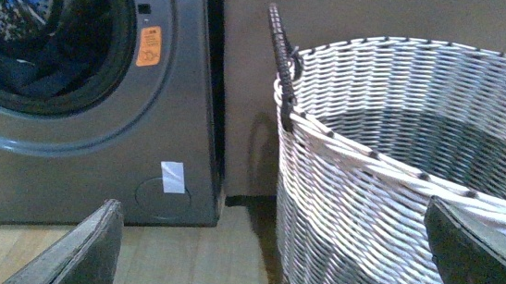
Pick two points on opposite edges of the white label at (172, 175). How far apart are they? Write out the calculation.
True size ≈ 5.3 cm
Edge pixels: (172, 162), (174, 193)
Size in pixels = sqrt((174 - 172)^2 + (193 - 162)^2) = 31 px
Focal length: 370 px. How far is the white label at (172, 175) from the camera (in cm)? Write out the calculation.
Depth = focal length * true size / size in pixels = 370 * 5.3 / 31 = 63.3 cm
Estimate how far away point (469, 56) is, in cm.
48.0
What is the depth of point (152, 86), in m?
0.537
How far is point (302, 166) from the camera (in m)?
0.338
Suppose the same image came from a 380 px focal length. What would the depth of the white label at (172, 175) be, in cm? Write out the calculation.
Depth = focal length * true size / size in pixels = 380 * 5.3 / 31 = 65.0 cm
